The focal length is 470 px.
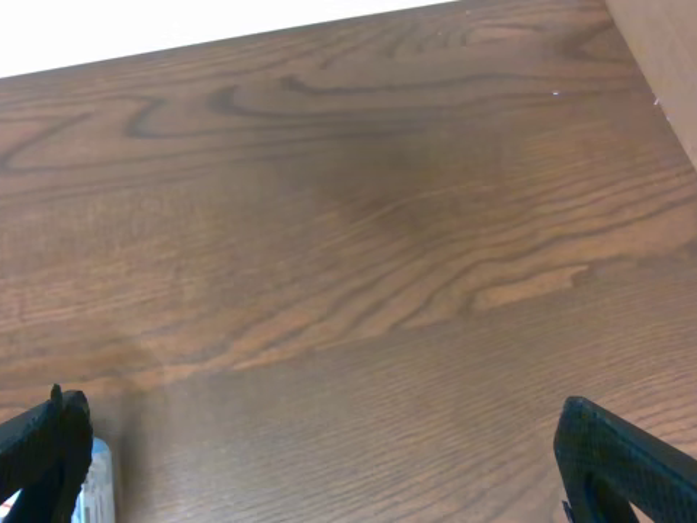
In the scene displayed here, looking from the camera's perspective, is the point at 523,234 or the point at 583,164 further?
the point at 583,164

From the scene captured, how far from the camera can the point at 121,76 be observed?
1.577 feet

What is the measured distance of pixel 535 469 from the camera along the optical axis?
1.303 ft

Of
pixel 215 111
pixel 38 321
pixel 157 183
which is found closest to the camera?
pixel 38 321

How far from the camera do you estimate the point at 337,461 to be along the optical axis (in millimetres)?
386

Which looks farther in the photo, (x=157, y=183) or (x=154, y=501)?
(x=157, y=183)

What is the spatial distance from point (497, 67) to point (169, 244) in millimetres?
396

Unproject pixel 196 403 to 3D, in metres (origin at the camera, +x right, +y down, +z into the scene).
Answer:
(-0.128, 0.119, 0.389)

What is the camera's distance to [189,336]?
405mm

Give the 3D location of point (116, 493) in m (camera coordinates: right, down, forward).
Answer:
(-0.184, 0.184, 0.363)

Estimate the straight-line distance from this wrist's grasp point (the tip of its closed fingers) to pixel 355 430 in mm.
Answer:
318

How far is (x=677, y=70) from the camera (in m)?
0.50

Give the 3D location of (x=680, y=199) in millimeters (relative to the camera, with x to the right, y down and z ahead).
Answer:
(335, -63, 491)

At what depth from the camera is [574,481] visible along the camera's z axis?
3.62 inches

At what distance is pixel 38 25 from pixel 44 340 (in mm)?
295

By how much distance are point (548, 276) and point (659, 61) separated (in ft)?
0.91

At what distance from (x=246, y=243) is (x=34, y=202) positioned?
0.21m

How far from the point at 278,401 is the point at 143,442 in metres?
0.11

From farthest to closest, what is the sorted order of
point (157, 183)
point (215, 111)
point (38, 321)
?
point (215, 111)
point (157, 183)
point (38, 321)

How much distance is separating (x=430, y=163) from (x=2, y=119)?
436 mm

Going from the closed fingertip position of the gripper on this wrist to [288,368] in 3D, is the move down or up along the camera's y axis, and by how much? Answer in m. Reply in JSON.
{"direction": "down", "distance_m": 0.057}

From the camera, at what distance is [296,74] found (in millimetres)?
499

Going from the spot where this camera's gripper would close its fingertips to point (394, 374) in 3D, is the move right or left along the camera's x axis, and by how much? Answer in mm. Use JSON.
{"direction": "right", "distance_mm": 44}

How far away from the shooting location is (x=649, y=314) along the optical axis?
450 mm

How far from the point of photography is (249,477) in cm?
37.6

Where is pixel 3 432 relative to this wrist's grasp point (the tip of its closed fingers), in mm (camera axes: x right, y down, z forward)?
(-49, -8, -24)

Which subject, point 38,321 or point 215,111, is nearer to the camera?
point 38,321
